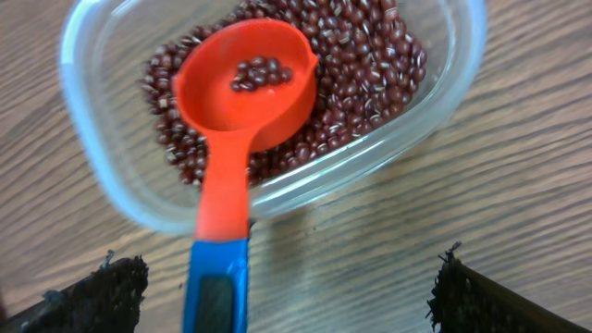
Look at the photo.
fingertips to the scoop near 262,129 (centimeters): 5.6
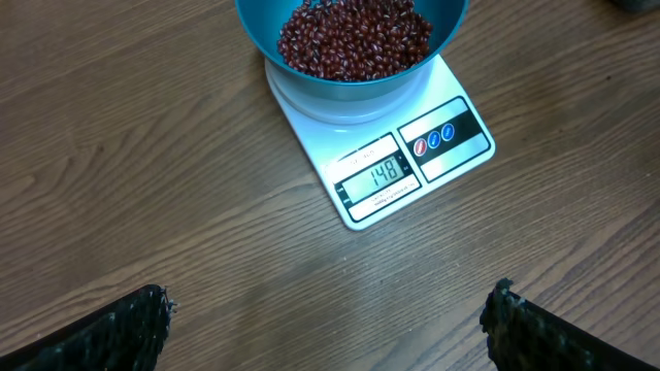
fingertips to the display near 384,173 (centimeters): 20.7
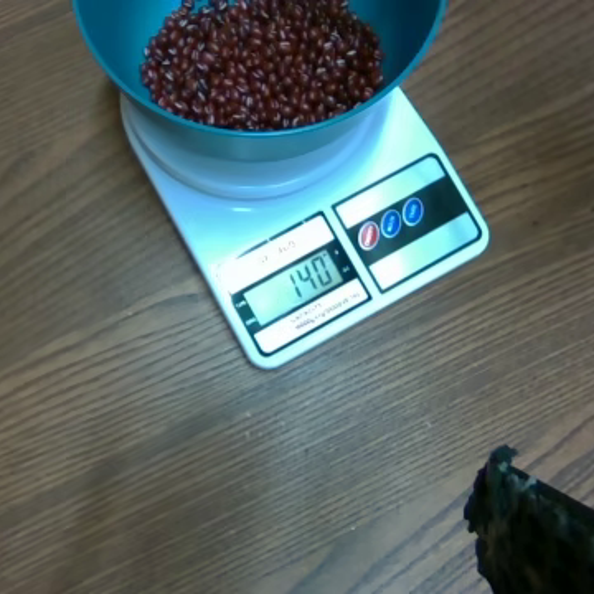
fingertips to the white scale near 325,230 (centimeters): 21.9
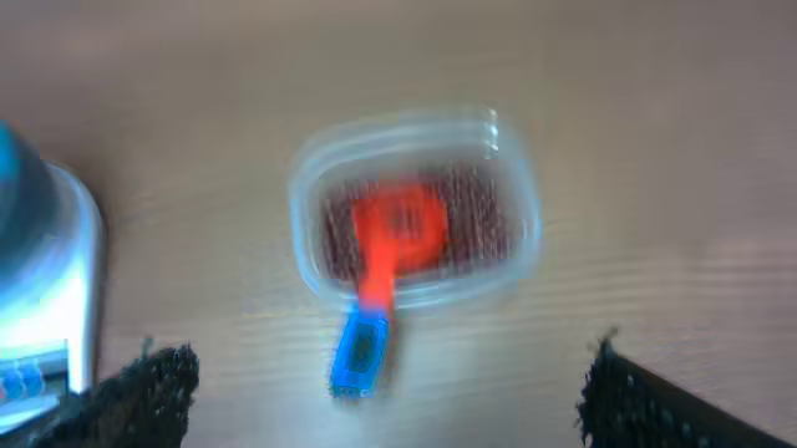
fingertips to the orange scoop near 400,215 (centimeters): 20.7
